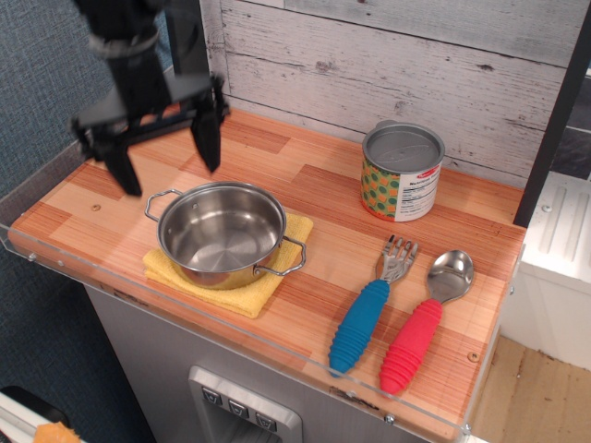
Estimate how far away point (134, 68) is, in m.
0.33
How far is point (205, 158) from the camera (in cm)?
40.1
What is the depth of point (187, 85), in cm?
36.5
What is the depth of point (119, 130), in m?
0.37
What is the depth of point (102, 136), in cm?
35.6
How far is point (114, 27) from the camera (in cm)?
31.1
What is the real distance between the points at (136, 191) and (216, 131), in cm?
6.9
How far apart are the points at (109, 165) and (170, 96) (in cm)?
6.0
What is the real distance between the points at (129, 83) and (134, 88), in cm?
0.4
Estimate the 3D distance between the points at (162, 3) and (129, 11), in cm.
2.7
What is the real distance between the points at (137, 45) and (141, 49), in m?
0.003
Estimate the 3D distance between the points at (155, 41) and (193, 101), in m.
0.06
